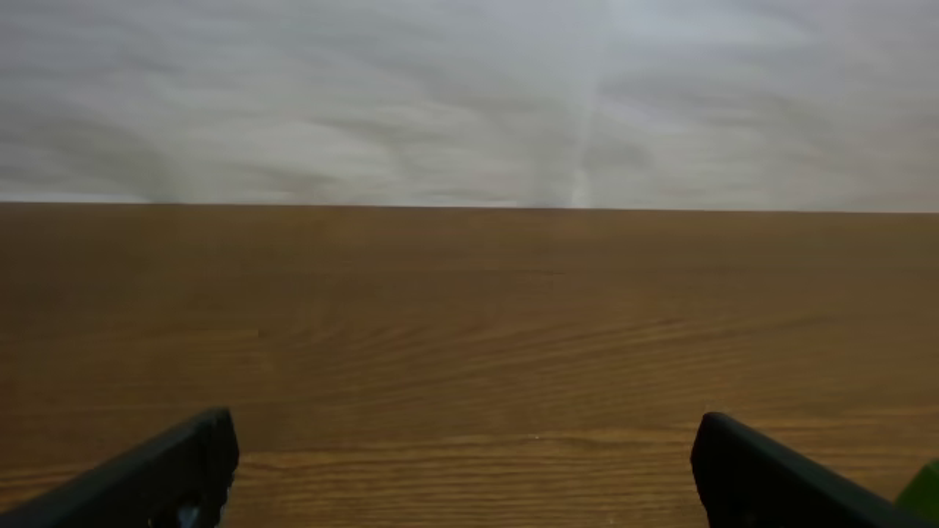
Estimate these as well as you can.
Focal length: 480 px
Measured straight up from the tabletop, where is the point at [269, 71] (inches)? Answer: It's 6.4 inches up.
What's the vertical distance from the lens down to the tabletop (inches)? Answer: The camera is at 9.9 inches.
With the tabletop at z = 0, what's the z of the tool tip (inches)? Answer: The drop is 6.8 inches.
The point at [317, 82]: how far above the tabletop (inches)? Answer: Its height is 6.0 inches.
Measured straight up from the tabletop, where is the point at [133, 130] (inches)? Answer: It's 3.6 inches up.
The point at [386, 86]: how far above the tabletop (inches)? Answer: Its height is 6.0 inches.
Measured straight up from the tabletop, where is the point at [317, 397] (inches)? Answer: Its height is 0.0 inches.
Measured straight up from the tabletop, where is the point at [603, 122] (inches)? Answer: Its height is 4.7 inches.
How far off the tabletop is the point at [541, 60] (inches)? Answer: It's 7.5 inches up.
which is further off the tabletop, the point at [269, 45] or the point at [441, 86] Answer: The point at [269, 45] is higher.
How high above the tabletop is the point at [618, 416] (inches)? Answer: It's 0.0 inches up.
